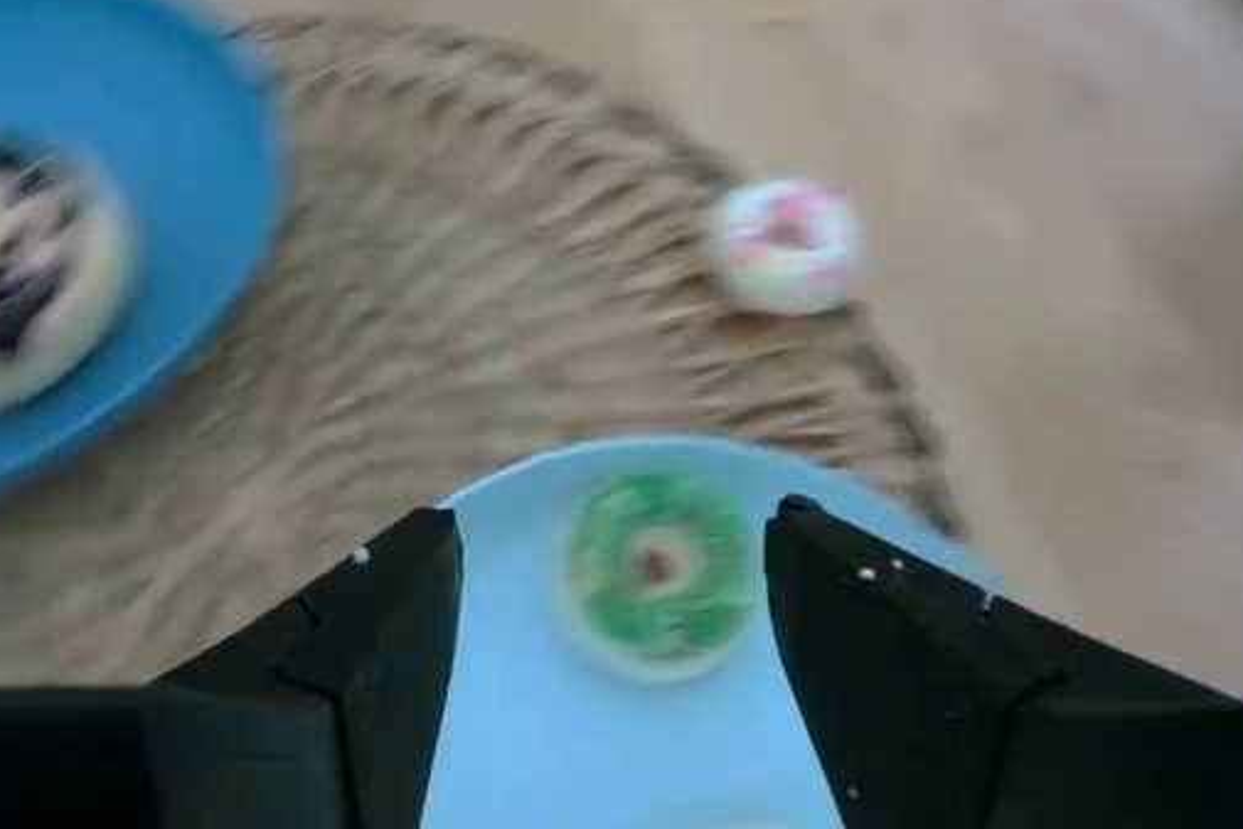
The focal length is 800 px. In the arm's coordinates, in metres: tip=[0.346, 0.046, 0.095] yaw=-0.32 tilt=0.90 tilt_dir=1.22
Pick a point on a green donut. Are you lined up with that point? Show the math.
Green donut: pixel (660, 562)
Going straight down, the gripper lands at: (570, 673)
Offset right in the image ≈ 0.021 m
Offset up in the image ≈ 0.022 m
Image right, in the arm's axes = (cos(yaw), sin(yaw)) = (cos(-0.32), sin(-0.32)) = (0.949, -0.315)
Image up, in the arm's axes = (-sin(yaw), cos(yaw)) = (0.315, 0.949)
Move = offset right × image right + offset up × image up = 0.021 × (0.949, -0.315) + 0.022 × (0.315, 0.949) = (0.027, 0.014) m
Goal = tip + move = (0.346, 0.046) + (0.027, 0.014) = (0.373, 0.060) m
Length of the move = √(0.027² + 0.014²) = 0.030 m
Lined up (within 0.02 m)? 0.030 ≥ 0.02, so no
